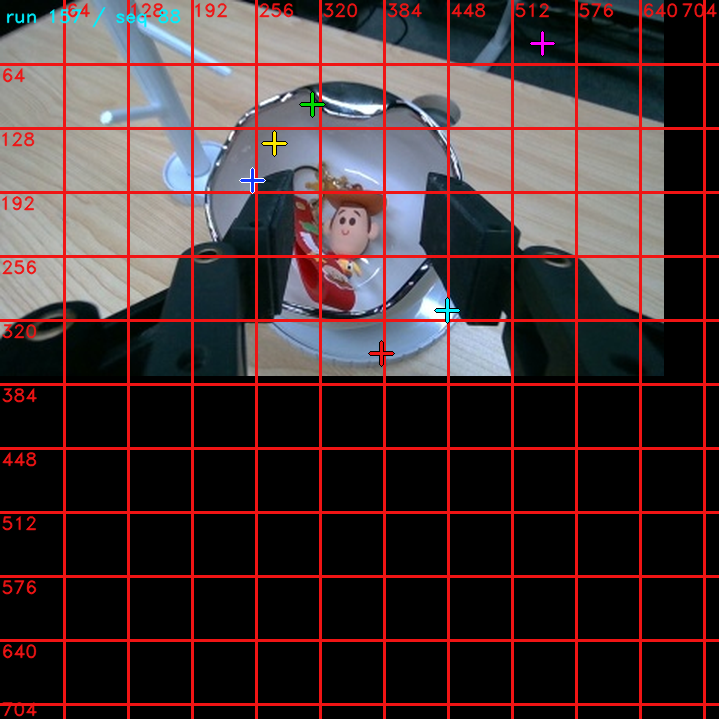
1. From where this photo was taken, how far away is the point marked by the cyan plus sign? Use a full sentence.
Relative to the camera, the point marked by the cyan plus sign sits at a depth of 0.208 m.
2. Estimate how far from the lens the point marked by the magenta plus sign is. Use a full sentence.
Seen from the camera, the point marked by the magenta plus sign lies at a depth of 1.552 m.
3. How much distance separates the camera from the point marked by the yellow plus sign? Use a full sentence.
The camera's distance to the point marked by the yellow plus sign comes out to 0.220 m.
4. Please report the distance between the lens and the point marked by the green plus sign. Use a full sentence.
The point marked by the green plus sign lies at roughly 0.196 m from the camera.
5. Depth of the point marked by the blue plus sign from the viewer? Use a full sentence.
The depth at the point marked by the blue plus sign is 0.219 m.
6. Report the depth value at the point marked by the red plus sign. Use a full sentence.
As far as I can tell, the point marked by the red plus sign is 0.195 m from the camera.
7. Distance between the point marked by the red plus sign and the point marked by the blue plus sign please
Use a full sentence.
From the point marked by the red plus sign to the point marked by the blue plus sign it is 0.130 m.
